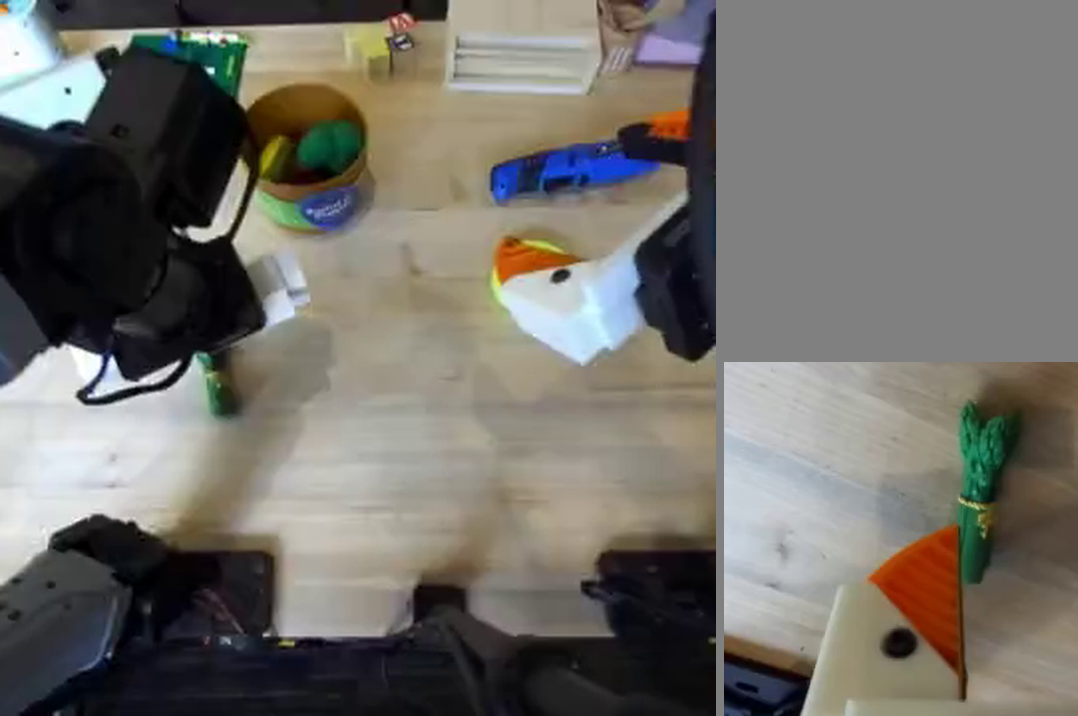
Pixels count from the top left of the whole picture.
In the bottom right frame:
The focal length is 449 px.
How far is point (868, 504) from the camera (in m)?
0.28
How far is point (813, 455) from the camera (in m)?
0.26
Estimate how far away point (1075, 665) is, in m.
0.33
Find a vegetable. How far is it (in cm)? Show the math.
Location: (982, 484)
Edge pixels: (969, 583), (990, 417)
Size in pixels = √((990 - 969)² + (583 - 417)²) = 167 px
Physical size ≈ 9.9 cm
Depth = focal length × physical size / size in pixels = 449 × 9.9 / 167 = 26.6 cm
